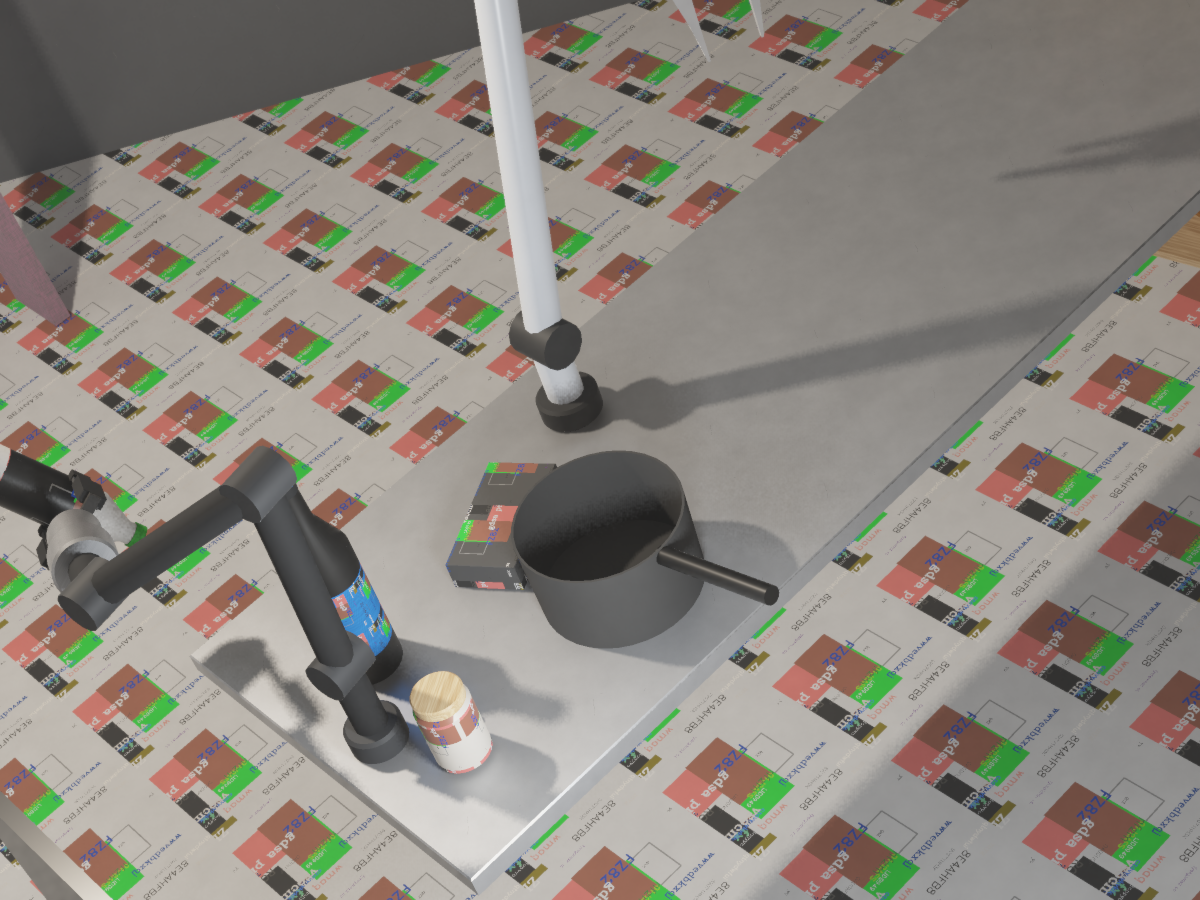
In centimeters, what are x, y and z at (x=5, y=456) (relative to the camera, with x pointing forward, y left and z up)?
(247.6, 66.0, -0.7)

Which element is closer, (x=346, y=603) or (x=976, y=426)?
(x=346, y=603)

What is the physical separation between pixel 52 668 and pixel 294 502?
60.05 inches

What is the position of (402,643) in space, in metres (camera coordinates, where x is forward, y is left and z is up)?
(2.575, 0.228, -0.224)

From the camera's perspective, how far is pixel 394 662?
8.343ft

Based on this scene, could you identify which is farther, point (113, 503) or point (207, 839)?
point (207, 839)

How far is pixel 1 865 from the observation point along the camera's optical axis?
3.460m

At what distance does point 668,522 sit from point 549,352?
0.840ft

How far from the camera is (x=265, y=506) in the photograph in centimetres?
215.6

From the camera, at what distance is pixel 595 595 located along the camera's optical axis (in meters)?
2.419

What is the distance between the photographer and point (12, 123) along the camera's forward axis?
4.782 meters

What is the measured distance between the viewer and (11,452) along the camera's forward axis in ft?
8.159

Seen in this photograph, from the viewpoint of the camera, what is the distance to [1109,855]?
2.954 metres

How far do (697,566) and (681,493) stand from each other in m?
0.125

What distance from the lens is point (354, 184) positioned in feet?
14.829

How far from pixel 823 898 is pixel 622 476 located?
0.789m

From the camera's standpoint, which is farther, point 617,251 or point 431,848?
point 617,251
